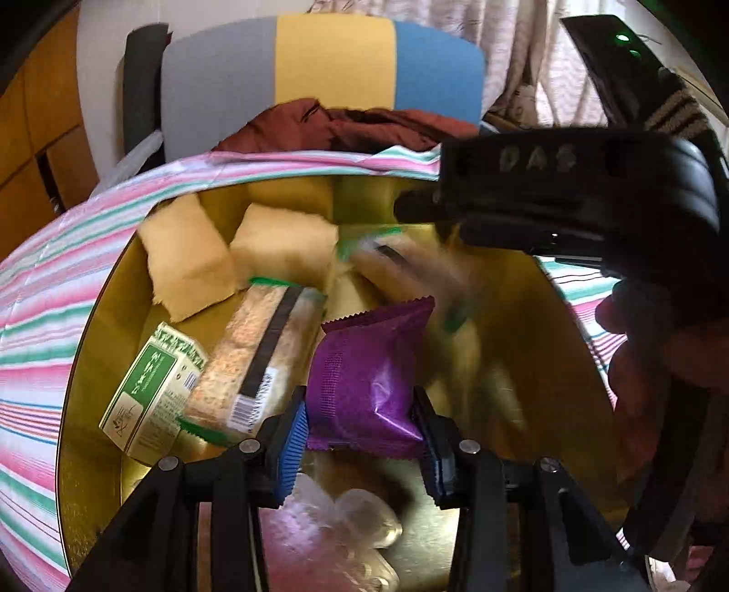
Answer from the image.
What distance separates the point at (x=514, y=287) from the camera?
That's 17.7 centimetres.
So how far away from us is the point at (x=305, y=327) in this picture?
The depth is 15.3 centimetres.
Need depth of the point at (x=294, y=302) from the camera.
That's 15.8 centimetres.
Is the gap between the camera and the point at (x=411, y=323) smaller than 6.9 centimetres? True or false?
False.
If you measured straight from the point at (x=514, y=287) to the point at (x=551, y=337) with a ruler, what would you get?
Somewhere around 4.8 centimetres.
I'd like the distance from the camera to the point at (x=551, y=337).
Somewhere near 14.3 centimetres.
